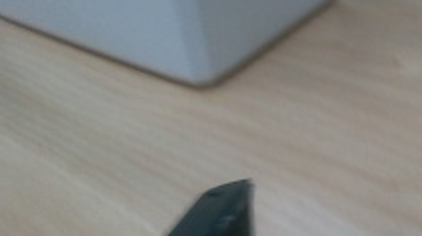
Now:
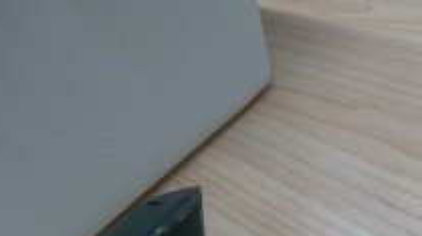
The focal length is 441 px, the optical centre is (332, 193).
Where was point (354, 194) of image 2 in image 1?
out of view
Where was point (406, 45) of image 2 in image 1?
out of view
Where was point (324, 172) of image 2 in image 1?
out of view
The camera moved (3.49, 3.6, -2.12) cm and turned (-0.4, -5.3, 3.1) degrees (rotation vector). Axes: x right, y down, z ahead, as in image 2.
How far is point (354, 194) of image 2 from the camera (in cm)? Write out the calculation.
Match in image 1: out of view, so can't triangulate
Depth ≈ 17.4 cm
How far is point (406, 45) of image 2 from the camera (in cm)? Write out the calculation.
Match in image 1: out of view, so can't triangulate
Depth ≈ 24.8 cm
